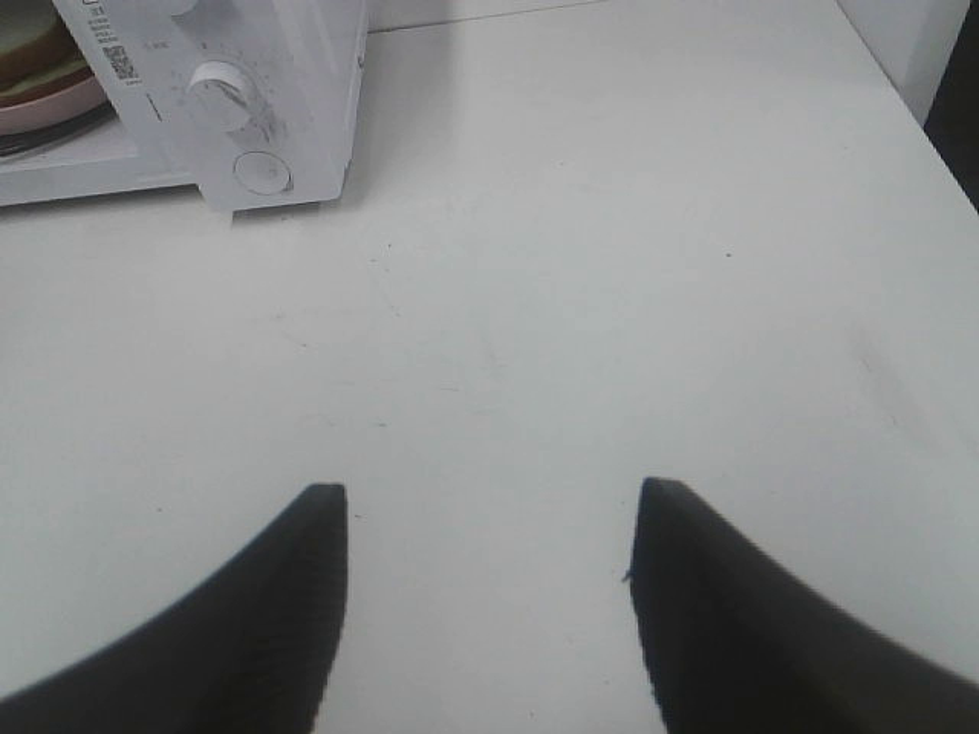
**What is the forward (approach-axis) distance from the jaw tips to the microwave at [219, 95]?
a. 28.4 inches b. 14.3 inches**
b. 14.3 inches

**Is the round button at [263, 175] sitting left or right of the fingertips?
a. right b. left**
b. left

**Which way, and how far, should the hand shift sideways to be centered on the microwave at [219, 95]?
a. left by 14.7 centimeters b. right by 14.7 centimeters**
a. left by 14.7 centimeters

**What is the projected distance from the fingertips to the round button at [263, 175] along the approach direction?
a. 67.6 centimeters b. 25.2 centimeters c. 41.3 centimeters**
c. 41.3 centimeters

